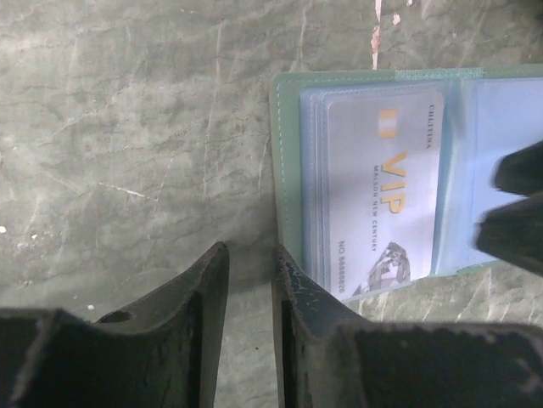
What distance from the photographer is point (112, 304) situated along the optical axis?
150mm

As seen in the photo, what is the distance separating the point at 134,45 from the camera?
12.7 cm

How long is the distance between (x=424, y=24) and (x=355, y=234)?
9.5cm

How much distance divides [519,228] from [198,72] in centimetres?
11.6

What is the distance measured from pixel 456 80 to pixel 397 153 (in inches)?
1.80

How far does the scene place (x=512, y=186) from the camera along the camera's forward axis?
14.6cm

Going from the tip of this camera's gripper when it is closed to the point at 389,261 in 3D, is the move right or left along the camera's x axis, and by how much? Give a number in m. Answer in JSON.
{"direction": "right", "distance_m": 0.063}

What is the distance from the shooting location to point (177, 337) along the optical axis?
70mm

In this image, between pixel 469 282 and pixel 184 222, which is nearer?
pixel 184 222

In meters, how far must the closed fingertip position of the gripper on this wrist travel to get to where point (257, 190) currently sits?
0.025

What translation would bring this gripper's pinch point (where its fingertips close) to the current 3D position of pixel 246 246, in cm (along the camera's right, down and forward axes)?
(-0.2, 0.0, 1.2)

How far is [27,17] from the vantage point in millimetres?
116

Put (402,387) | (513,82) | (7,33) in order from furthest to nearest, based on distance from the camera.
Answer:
(513,82), (7,33), (402,387)

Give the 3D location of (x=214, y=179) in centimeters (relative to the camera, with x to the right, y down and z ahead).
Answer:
(-2.3, -1.0, 14.9)

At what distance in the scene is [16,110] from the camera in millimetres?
122

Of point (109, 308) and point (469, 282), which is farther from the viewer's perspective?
point (469, 282)

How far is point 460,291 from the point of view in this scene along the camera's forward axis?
0.689 feet

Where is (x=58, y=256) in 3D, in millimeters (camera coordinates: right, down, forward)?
(-82, 20, 139)

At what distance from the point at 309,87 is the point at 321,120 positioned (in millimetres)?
15

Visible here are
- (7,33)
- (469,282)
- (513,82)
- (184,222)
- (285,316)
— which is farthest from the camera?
(469,282)

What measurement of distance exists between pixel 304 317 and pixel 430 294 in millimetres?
154

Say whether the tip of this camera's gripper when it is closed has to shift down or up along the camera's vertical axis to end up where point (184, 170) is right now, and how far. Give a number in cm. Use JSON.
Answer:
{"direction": "up", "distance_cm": 3.2}

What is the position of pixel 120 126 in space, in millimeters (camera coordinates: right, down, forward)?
(-55, -28, 133)

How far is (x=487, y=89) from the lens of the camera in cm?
17.1

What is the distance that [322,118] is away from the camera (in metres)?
0.145

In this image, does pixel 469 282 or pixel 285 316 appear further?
pixel 469 282
